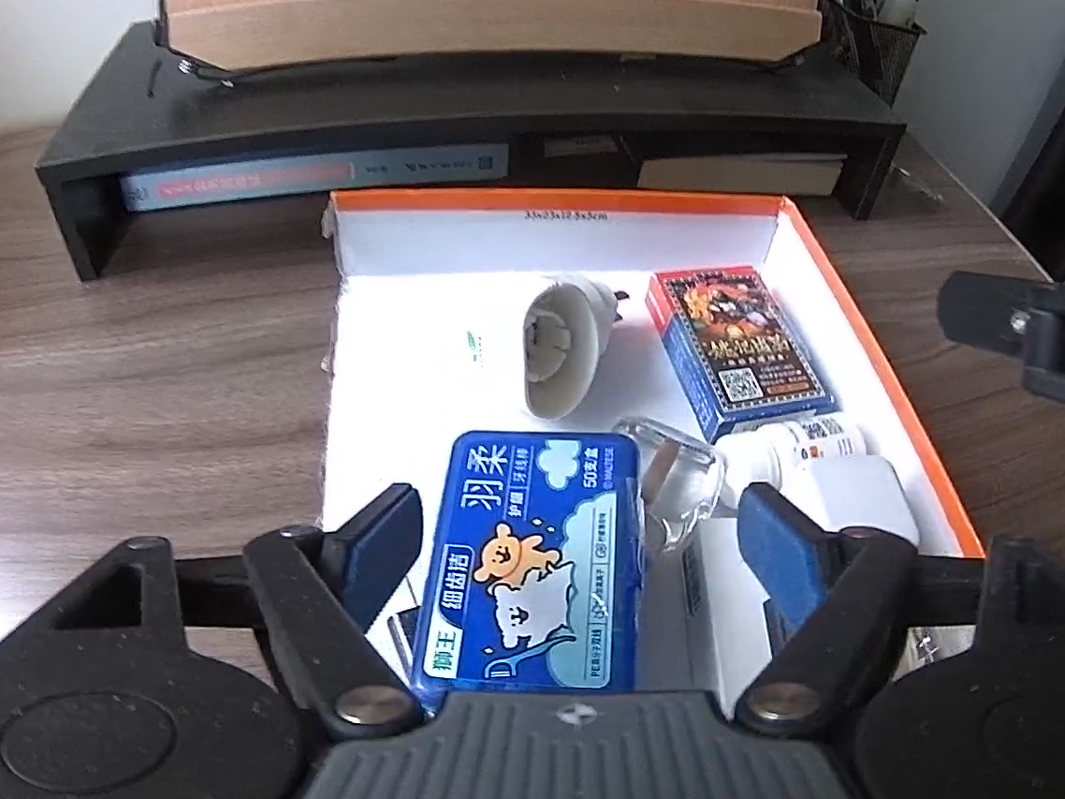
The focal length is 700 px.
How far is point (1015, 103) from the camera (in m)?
0.693
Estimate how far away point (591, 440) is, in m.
0.210
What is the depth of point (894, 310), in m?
0.376
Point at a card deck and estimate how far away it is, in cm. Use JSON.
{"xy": [736, 348], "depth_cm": 30.4}
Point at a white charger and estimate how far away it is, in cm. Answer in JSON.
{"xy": [862, 494], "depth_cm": 21.5}
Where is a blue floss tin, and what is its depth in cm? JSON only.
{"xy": [534, 564], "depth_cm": 18.3}
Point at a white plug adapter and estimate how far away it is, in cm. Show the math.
Position in the image: (562, 344)
Endpoints: (505, 402), (554, 276)
Span in pixels = √((554 − 505)² + (402 − 276)²) = 135 px
Physical span ≈ 5.0 cm
Depth = focal length × physical span / span in pixels = 700 × 5.0 / 135 = 25.9 cm
